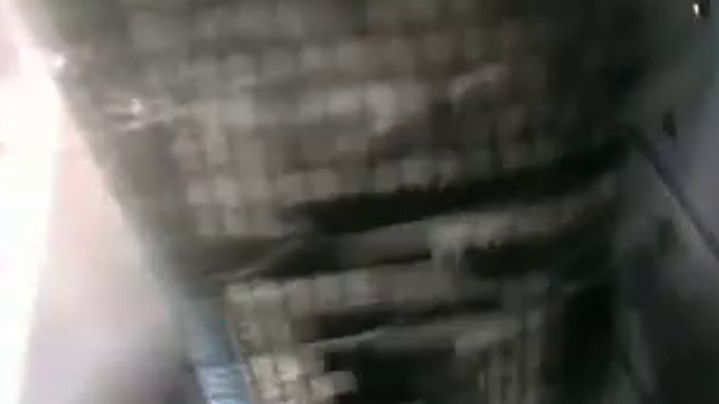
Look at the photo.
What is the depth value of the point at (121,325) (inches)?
~9.1in
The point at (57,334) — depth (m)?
~0.230m
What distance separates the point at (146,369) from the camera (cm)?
~21.6cm
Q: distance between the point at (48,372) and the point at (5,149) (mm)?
~120mm
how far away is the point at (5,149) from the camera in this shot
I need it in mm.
~305mm
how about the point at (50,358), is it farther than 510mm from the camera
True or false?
false
